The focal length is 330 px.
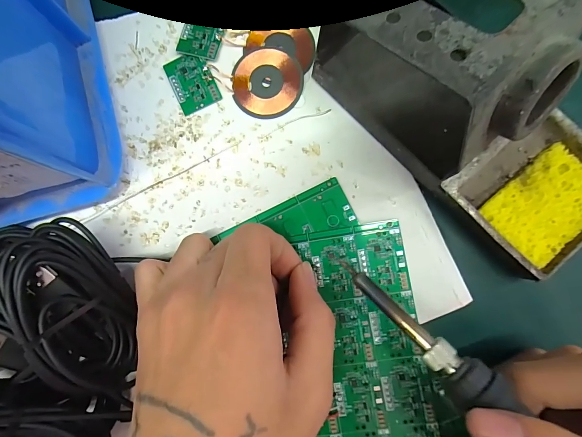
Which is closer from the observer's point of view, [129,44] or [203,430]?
[203,430]

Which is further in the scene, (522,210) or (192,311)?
(522,210)

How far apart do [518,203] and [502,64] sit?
8.6 cm

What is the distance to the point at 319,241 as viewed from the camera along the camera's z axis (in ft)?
0.613

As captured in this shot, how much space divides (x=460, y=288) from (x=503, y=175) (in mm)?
64

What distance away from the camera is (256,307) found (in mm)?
119

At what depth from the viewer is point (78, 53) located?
0.183 metres

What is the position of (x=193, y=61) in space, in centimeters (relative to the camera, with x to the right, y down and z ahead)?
(-5.9, -9.3, 19.2)

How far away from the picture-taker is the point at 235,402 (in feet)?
0.364

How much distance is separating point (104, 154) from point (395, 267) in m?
0.174

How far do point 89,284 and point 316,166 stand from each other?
0.133m

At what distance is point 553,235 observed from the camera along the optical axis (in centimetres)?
18.0

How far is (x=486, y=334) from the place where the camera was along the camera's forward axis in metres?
0.187

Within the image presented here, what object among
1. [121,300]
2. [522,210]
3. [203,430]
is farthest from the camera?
[522,210]

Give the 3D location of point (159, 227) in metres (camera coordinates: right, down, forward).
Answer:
(-0.078, 0.005, 0.189)

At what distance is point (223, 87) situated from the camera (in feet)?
0.635

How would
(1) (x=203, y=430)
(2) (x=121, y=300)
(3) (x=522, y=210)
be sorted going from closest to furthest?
(1) (x=203, y=430) → (2) (x=121, y=300) → (3) (x=522, y=210)

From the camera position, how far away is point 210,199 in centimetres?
19.1

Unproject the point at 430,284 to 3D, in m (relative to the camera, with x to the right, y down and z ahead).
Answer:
(0.074, 0.036, 0.187)

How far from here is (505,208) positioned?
7.14 inches

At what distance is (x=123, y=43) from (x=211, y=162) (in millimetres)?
94

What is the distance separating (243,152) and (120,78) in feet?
0.297

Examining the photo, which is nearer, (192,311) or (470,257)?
(192,311)
